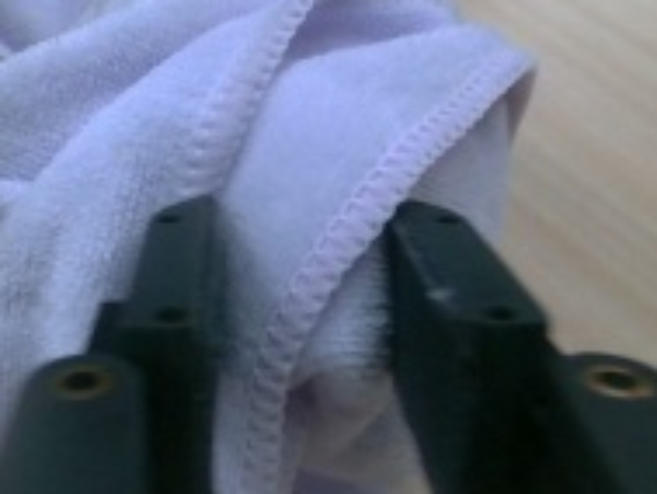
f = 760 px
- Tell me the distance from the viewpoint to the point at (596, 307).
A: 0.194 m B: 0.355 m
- A
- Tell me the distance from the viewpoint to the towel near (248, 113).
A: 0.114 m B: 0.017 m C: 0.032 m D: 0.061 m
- A
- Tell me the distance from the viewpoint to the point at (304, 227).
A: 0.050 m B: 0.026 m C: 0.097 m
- C
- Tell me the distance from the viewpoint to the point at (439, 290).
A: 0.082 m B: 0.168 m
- A
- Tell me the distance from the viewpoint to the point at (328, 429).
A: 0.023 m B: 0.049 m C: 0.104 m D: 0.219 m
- C
